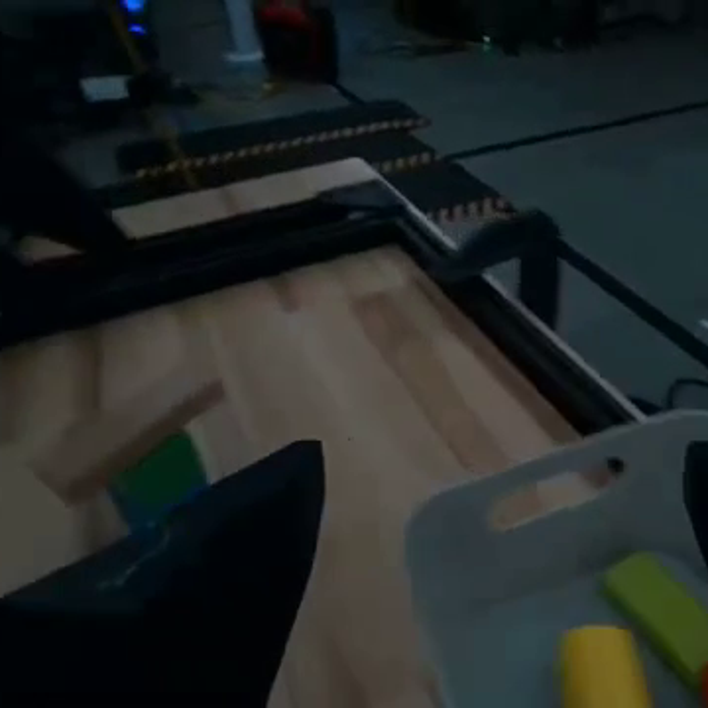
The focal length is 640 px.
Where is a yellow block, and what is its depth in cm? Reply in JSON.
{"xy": [602, 667], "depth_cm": 21.3}
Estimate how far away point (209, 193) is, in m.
0.571
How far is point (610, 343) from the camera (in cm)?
174.4
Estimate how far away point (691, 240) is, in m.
2.165
